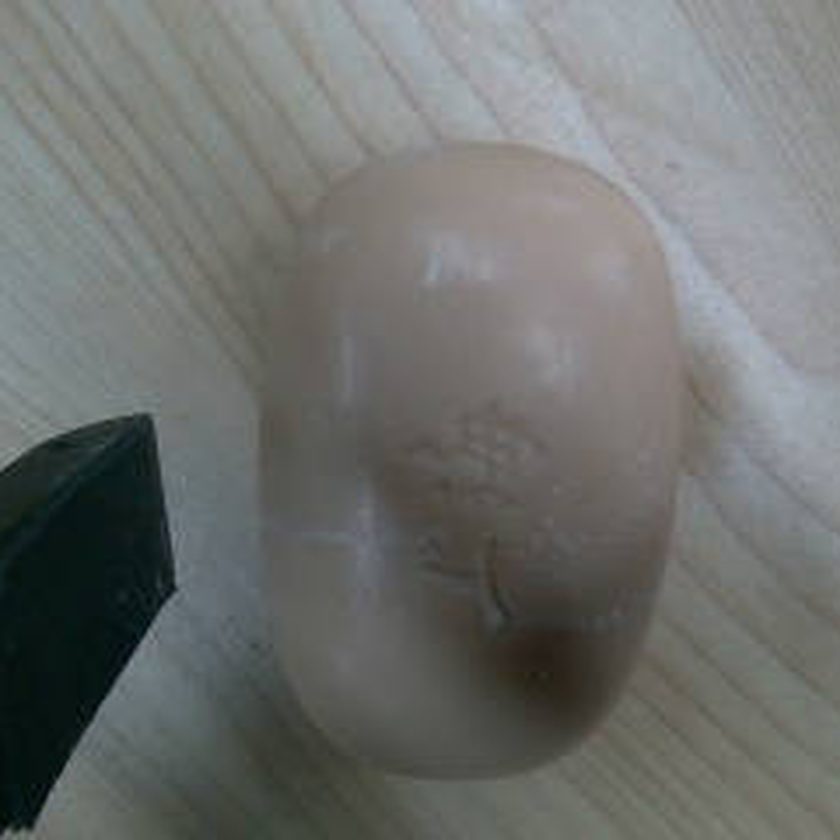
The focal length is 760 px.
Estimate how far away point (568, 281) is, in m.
0.08
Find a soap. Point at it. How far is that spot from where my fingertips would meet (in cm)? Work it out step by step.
Where the fingertips would meet: pixel (541, 463), depth ≈ 11.2 cm
Soap: pixel (477, 456), depth ≈ 9.2 cm
Ahead = object depth - fingertip depth = 9.2 - 11.2 = -2.0 cm
Right of the fingertips ≈ -0.9 cm
Down from the fingertips ≈ -0.2 cm
Straight-line distance = √(ahead² + right² + down²) = √((-2.0)² + (-0.9)² + (-0.2)²) = 2.2 cm
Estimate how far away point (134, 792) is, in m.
0.13
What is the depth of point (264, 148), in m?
0.11
